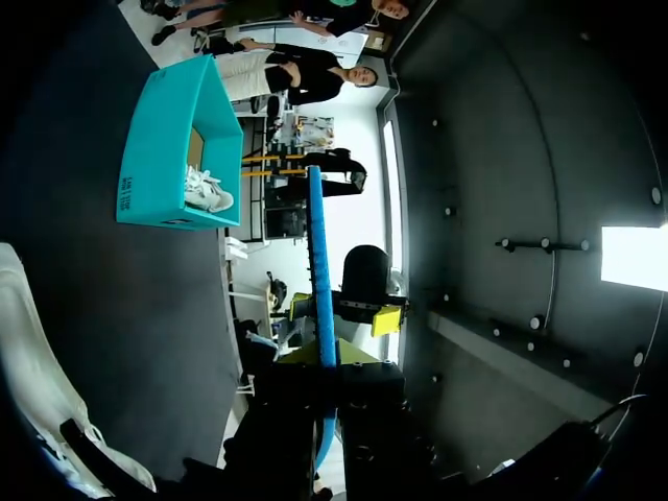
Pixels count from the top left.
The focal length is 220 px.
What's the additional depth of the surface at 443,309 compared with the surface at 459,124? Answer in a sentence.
The additional distance from the camera to the surface at 443,309, beyond the surface at 459,124, is 0.69 m.
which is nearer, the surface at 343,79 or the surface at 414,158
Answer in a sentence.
Of the surface at 343,79 and the surface at 414,158, nearest the camera position is the surface at 343,79.
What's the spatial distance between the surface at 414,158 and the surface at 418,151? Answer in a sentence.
Measured point to point, the surface at 414,158 and the surface at 418,151 are 0.14 m apart.
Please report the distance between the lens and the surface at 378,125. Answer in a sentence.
The estimated depth of the surface at 378,125 from the camera is 3.31 m.
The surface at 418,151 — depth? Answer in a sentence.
The surface at 418,151 has a depth from the camera of 2.99 m.
